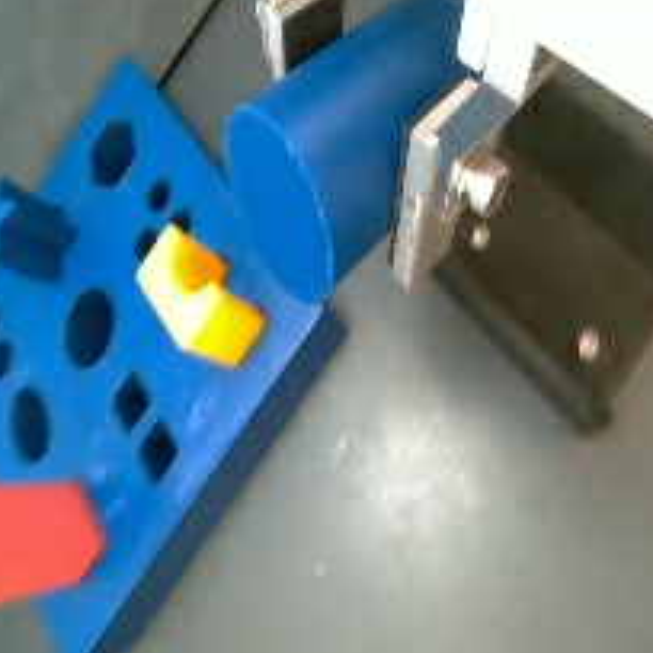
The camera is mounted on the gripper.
Q1. does the spot at pixel (x=328, y=574) exceed 500 mm in distance from the camera
(yes/no)
A1. No.

Q2. The spot at pixel (x=206, y=366) is how far from the camera? Measure in mm.
A2. Approximately 306 mm.

Q3. what is distance of the spot at pixel (x=449, y=372) to the camera
Measure in mm.
A3. Approximately 308 mm.

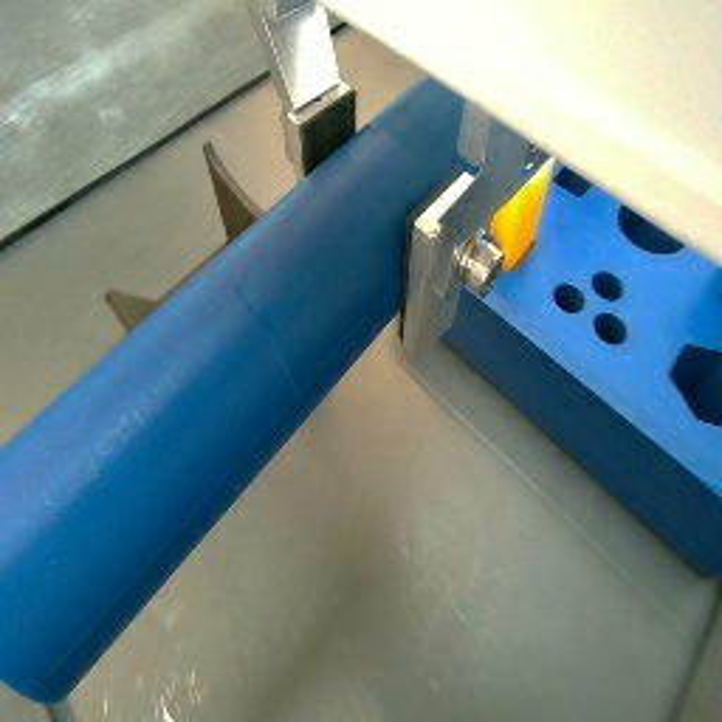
Q4. does the spot at pixel (x=430, y=32) exceed 90 mm in distance from the camera
(yes/no)
A4. No.

Q5. The spot at pixel (x=294, y=339) is how far from the camera? Measure in mm.
A5. Approximately 102 mm.

Q6. what is distance of the spot at pixel (x=415, y=506) to the camera
Measure in mm.
A6. Approximately 265 mm.

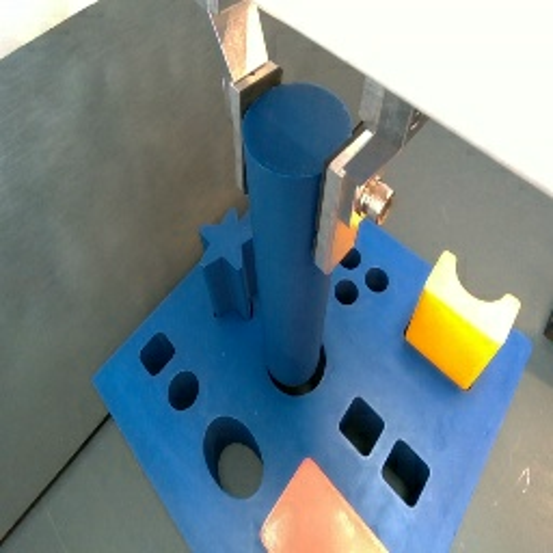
Q7. does the spot at pixel (x=372, y=294) exceed 390 mm in distance from the camera
(yes/no)
A7. No.

Q8. The spot at pixel (x=158, y=491) is how far from the camera? Measure in mm.
A8. Approximately 212 mm.

Q9. what is distance of the spot at pixel (x=210, y=413) to the camera
Measure in mm.
A9. Approximately 233 mm.

